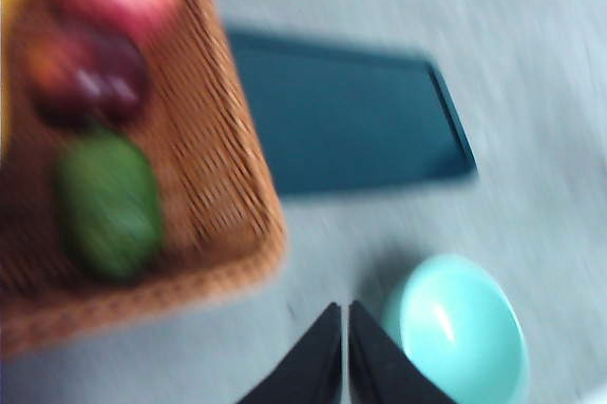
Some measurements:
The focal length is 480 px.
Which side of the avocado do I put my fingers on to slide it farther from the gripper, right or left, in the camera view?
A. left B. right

B

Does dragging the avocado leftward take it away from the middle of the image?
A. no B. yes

B

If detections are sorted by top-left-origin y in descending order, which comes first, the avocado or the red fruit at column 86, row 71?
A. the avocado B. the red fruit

A

